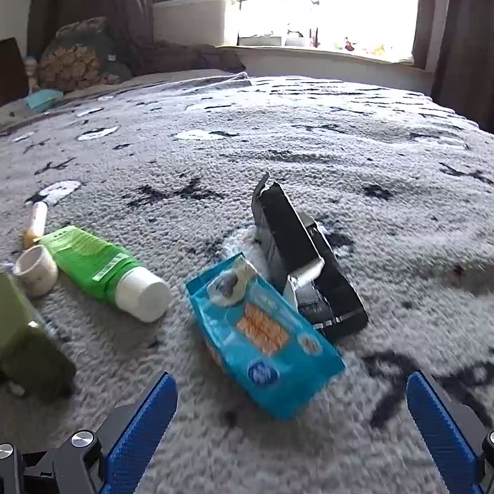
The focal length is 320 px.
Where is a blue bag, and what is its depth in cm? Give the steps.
Location: (260, 341)
Endpoints: (222, 367), (288, 303)
Apparent span = sqrt((288 - 222)^2 + (367 - 303)^2) = 92 px
True span: about 4.2 cm
Depth = focal length * true span / apparent span = 320 * 4.2 / 92 = 14.6 cm
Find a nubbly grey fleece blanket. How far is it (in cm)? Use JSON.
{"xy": [484, 283], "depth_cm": 20.9}
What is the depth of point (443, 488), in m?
0.108
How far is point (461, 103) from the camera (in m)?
1.126
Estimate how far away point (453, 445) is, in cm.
7.2
